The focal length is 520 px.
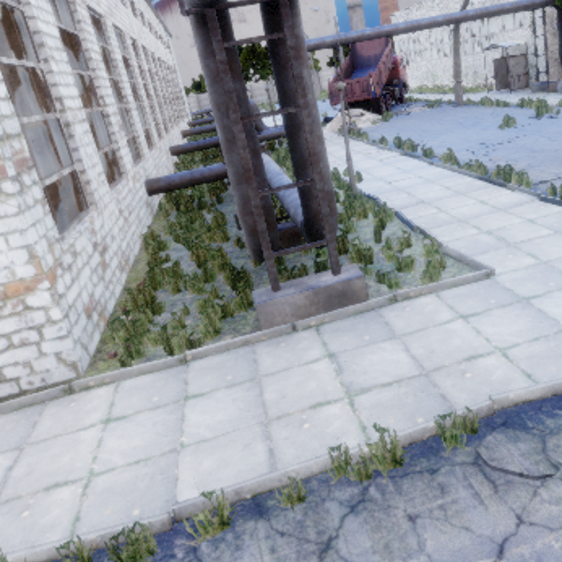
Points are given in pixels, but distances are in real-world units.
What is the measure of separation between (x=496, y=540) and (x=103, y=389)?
18.8 ft

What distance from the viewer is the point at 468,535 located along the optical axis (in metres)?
4.29

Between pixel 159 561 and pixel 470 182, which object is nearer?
pixel 159 561

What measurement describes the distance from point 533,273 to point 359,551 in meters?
5.52

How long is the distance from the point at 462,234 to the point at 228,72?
5.92 metres

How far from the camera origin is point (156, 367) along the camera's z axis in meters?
8.07

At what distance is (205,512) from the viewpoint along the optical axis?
4.90 metres

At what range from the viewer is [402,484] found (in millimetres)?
4940

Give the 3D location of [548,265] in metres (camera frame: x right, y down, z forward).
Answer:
(4.44, -0.27, 8.23)

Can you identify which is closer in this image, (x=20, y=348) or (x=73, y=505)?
(x=73, y=505)

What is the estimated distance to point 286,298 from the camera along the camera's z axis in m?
8.06

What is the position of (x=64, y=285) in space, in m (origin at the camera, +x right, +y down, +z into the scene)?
(-3.33, 0.00, 8.56)

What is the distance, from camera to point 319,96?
7260cm

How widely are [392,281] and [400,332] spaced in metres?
1.36

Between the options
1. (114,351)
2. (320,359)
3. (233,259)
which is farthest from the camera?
(233,259)

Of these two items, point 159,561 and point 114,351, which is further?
point 114,351

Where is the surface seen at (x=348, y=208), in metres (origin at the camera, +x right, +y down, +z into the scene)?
(1.78, -1.91, 13.19)

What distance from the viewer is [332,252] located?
8.17 meters

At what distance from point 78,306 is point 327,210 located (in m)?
4.40

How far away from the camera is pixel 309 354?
7.47m

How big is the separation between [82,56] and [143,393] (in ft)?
35.9

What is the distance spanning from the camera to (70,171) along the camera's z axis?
1073 cm

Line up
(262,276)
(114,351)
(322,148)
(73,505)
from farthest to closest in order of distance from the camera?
(262,276) → (114,351) → (322,148) → (73,505)
